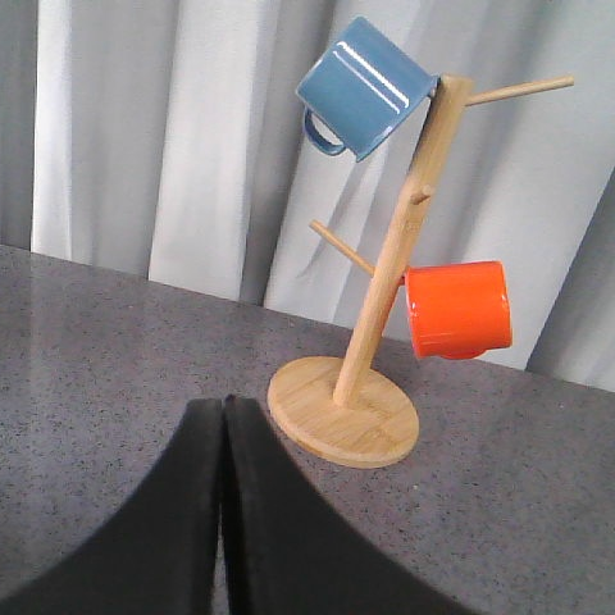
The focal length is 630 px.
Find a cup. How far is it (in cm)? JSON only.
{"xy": [363, 89], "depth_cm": 40.2}
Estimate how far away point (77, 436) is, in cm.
48.3
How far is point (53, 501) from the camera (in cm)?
42.8
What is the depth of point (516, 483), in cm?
51.7
